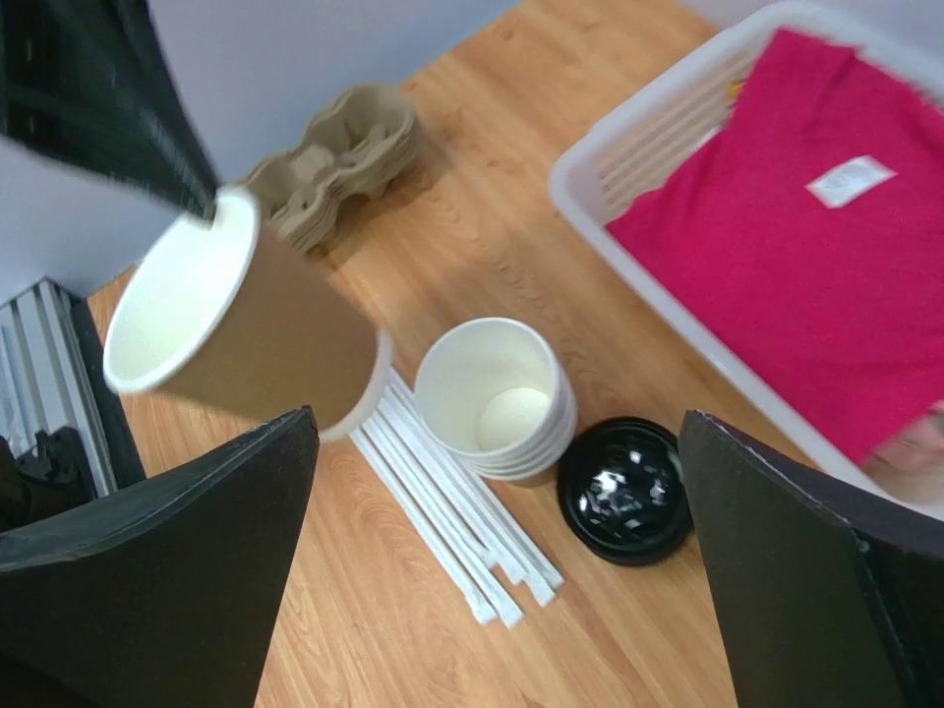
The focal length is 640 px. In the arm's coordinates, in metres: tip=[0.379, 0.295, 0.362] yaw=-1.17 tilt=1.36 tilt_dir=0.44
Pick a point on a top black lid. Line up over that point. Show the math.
Top black lid: at (621, 493)
Where the gripper would land: (600, 593)
Offset right in the image ~ 0.022 m
Offset up in the image ~ 0.056 m
Image right, in the arm's axes = (cos(yaw), sin(yaw)) = (cos(-1.17), sin(-1.17)) = (0.390, -0.921)
Image up, in the arm's axes = (-sin(yaw), cos(yaw)) = (0.921, 0.390)
Move = offset right * image right + offset up * image up = 0.022 * (0.390, -0.921) + 0.056 * (0.921, 0.390) = (0.060, 0.002) m
Target = tip + move = (0.379, 0.295) + (0.060, 0.002) = (0.439, 0.297) m
Length of the move = sqrt(0.060**2 + 0.002**2) = 0.060 m
Lined up before moving (within 0.02 m)? 0.060 >= 0.02, so no
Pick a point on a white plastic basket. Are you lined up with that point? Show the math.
White plastic basket: at (621, 160)
Where the gripper would land: (600, 593)
Offset right in the image ~ 0.047 m
Offset up in the image ~ 0.307 m
Image right, in the arm's axes = (cos(yaw), sin(yaw)) = (cos(-1.17), sin(-1.17)) = (0.390, -0.921)
Image up, in the arm's axes = (-sin(yaw), cos(yaw)) = (0.921, 0.390)
Move = offset right * image right + offset up * image up = 0.047 * (0.390, -0.921) + 0.307 * (0.921, 0.390) = (0.301, 0.076) m
Target = tip + move = (0.379, 0.295) + (0.301, 0.076) = (0.680, 0.371) m
Length of the move = sqrt(0.301**2 + 0.076**2) = 0.310 m
Lined up (within 0.02 m)? 0.310 >= 0.02, so no
